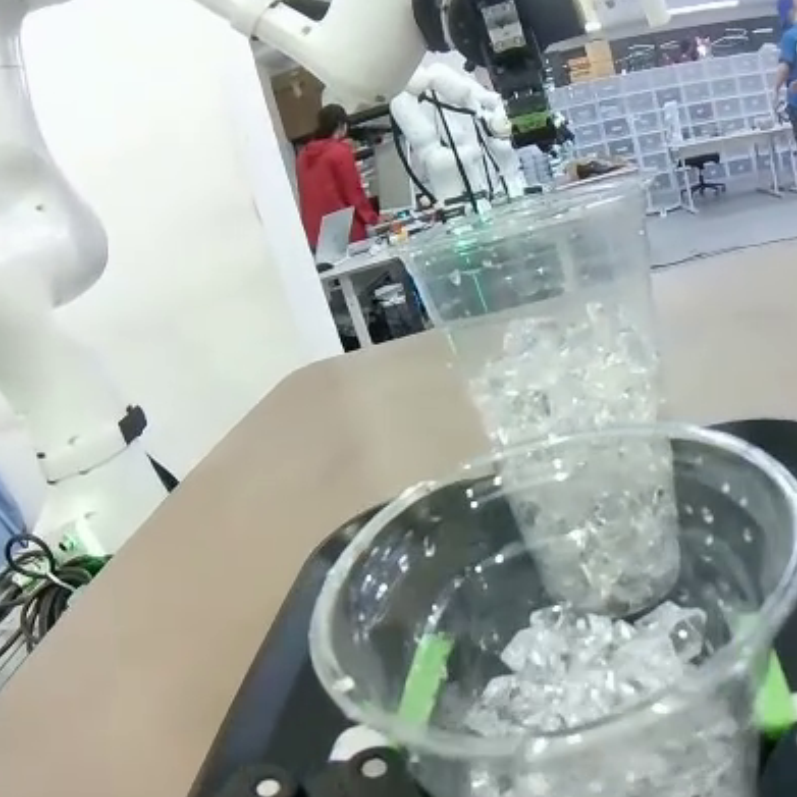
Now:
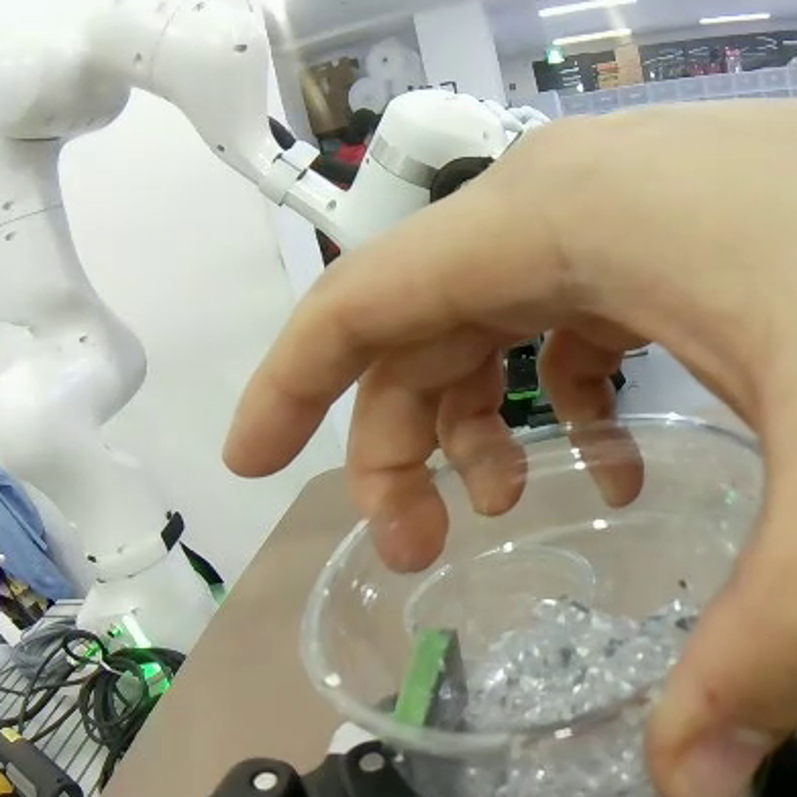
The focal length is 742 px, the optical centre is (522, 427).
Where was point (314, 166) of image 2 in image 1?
[288, 4]
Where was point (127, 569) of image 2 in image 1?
[79, 464]
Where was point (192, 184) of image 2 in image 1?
[164, 141]
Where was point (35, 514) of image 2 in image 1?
[15, 508]
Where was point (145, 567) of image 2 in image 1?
[100, 462]
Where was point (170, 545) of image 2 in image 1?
[129, 439]
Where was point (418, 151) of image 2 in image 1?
out of view
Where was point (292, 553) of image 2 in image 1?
[264, 427]
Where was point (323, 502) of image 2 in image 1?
[300, 386]
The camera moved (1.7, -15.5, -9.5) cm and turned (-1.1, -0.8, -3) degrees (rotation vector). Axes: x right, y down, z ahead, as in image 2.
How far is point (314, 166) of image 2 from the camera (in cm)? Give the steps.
Match in image 1: (288, 4)
Lens distortion: too large to triangulate
Depth by eye: about 66.8 cm
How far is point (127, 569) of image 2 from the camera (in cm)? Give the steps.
Match in image 1: (79, 464)
Lens distortion: too large to triangulate
Depth by eye: about 73.2 cm
